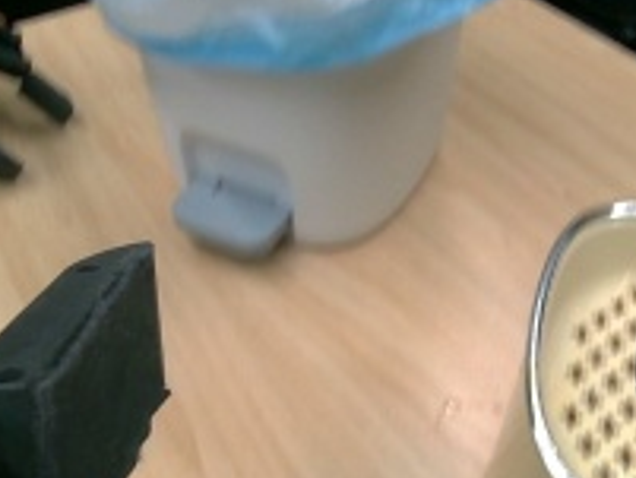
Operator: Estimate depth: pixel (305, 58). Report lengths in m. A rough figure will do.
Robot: Close to 0.30 m.
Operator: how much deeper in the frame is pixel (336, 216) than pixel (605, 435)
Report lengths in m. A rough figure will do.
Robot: Roughly 0.18 m.
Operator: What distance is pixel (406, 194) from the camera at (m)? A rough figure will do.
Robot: 0.44 m.
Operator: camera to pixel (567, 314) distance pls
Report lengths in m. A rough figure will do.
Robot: Depth: 0.26 m.
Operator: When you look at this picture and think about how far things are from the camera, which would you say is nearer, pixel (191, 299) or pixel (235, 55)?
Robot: Pixel (235, 55), I think.
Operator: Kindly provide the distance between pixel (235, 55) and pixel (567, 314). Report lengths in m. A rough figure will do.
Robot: I'd say 0.18 m.
